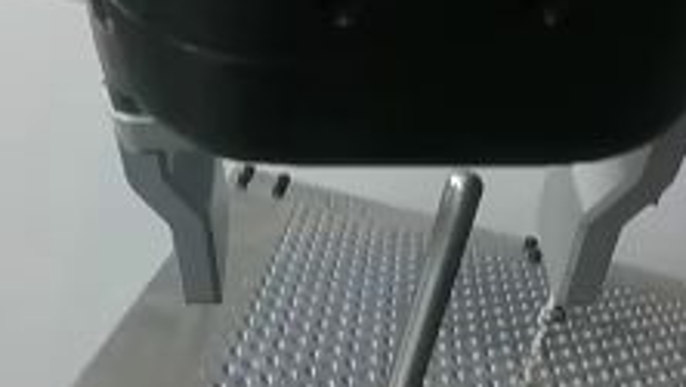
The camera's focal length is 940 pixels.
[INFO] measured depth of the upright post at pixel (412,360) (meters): 0.30
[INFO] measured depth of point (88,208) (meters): 1.30
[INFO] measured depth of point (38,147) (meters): 1.28
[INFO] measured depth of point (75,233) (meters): 1.31
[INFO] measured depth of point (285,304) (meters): 0.55
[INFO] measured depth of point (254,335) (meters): 0.50
